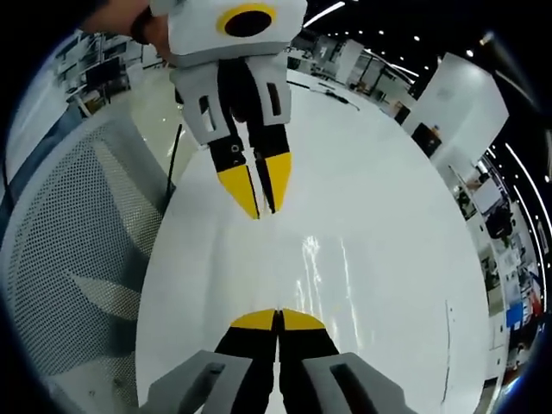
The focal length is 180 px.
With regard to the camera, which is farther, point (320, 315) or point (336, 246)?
point (336, 246)

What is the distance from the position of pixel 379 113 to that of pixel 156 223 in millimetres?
1498

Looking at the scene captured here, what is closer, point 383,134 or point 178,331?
point 178,331

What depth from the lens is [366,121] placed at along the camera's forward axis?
0.724 meters

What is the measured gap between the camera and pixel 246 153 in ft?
1.061

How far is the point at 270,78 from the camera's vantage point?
0.331 ft

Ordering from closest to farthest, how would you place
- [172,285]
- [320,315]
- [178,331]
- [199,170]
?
[178,331], [172,285], [320,315], [199,170]

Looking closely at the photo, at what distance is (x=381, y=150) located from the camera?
0.552m

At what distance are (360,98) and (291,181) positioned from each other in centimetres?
144.0

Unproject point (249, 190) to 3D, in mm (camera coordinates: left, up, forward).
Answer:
(20, 22, 131)

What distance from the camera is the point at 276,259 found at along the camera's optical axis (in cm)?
22.6

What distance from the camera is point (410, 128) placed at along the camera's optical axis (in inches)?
77.15

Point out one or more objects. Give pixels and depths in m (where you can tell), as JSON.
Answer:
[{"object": "bag", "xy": [323, 266], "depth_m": 0.237}, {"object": "mesh chair", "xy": [69, 266]}, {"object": "black cable", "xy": [172, 159]}, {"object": "table", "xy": [388, 172], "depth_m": 0.463}]

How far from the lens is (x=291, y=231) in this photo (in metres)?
0.255

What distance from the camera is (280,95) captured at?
0.109m

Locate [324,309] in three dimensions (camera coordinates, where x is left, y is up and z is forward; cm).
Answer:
(-6.0, -11.2, 20.4)

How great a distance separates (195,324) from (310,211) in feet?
0.744

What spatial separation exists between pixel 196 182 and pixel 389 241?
0.357m
